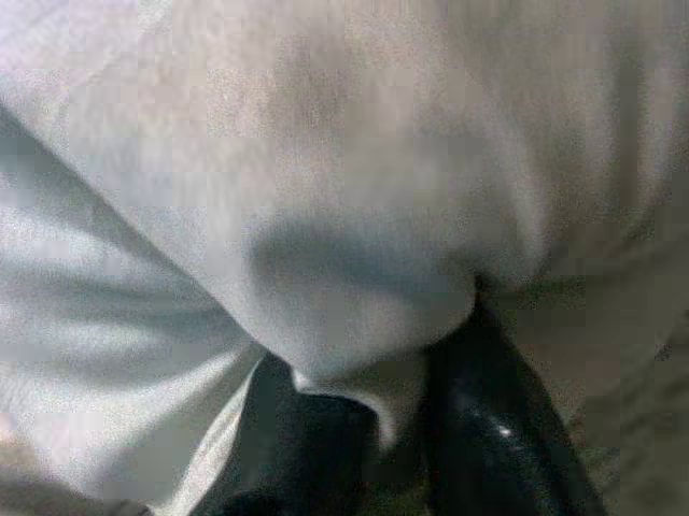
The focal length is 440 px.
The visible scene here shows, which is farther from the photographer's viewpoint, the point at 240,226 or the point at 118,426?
the point at 118,426

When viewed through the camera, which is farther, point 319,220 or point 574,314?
point 574,314

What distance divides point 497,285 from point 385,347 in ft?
0.068

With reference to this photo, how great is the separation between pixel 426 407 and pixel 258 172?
0.041m

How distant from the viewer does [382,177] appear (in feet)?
0.171

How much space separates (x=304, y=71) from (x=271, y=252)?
0.022 meters

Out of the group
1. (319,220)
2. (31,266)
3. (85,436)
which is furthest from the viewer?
(85,436)

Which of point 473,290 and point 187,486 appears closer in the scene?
point 473,290

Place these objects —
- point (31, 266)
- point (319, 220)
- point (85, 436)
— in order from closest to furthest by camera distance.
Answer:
1. point (319, 220)
2. point (31, 266)
3. point (85, 436)

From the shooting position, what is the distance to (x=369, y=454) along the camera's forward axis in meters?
0.062

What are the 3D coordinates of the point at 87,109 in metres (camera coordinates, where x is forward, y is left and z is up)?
(0.053, 0.031, 0.018)

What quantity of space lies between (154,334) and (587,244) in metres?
0.074

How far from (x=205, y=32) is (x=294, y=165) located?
0.020 meters

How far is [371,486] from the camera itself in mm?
66

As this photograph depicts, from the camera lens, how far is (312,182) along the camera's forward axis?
5.1cm

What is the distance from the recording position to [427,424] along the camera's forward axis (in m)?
0.065

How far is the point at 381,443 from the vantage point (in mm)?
62

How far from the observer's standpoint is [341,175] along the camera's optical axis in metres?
0.052

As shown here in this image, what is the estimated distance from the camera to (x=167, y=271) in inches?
2.70

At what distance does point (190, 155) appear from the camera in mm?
52

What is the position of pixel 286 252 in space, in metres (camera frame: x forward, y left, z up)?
(0.052, 0.007, 0.000)

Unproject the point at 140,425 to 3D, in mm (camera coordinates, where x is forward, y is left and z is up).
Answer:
(90, 42, -35)

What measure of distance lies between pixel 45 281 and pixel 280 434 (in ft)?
0.165
